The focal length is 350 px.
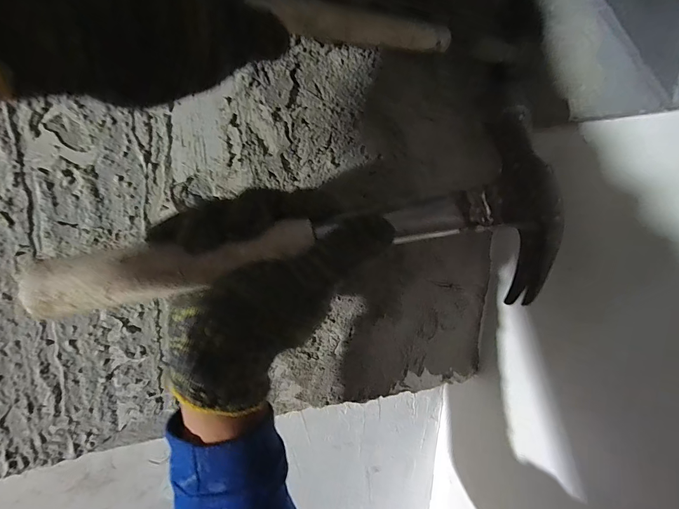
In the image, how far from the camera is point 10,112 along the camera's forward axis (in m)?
0.226

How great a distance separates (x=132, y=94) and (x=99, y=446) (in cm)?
28.2

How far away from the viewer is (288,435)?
16.18 inches

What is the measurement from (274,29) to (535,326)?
0.332 metres

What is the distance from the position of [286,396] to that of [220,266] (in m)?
0.191

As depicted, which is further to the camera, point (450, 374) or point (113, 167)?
point (450, 374)

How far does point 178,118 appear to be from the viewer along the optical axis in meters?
0.259

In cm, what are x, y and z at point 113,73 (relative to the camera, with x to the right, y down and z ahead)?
(-9.2, -7.4, 14.3)

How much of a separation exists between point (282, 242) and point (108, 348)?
18.3cm

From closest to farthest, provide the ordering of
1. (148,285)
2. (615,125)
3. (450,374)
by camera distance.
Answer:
(148,285) < (615,125) < (450,374)

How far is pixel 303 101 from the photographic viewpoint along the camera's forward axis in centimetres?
28.3

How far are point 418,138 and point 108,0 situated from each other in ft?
0.813

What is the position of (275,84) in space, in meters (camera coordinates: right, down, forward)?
(-0.049, -0.132, 0.273)

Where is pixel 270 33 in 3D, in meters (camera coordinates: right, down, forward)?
(-0.039, -0.126, 0.200)

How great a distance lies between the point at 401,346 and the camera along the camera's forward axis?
366mm

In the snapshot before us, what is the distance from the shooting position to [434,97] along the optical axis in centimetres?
31.2

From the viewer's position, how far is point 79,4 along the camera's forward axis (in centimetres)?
11.9

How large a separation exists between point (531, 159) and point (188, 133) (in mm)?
243

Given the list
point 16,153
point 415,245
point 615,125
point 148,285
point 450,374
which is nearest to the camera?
point 148,285

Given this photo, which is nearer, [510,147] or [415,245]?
[510,147]

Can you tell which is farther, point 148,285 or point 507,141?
point 507,141

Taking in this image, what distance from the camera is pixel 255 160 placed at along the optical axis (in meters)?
0.283

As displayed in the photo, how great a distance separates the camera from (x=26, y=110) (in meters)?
0.228
